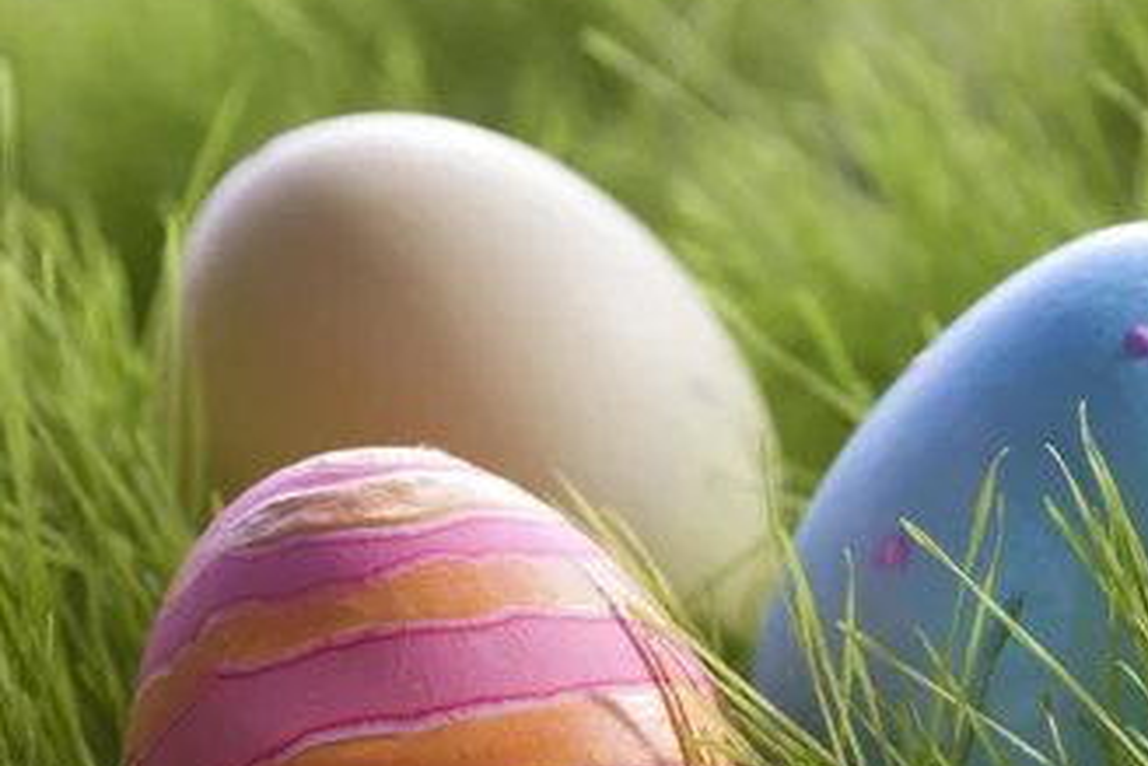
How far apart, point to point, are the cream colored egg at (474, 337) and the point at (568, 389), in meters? 0.009 m.
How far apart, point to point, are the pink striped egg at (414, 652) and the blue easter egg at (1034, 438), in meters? 0.054 m.
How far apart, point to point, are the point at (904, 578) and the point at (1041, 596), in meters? 0.012 m.
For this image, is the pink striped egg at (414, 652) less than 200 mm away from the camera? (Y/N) N.
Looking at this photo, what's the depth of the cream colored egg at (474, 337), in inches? 13.8 in.
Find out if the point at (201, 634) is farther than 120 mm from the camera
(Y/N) Y.
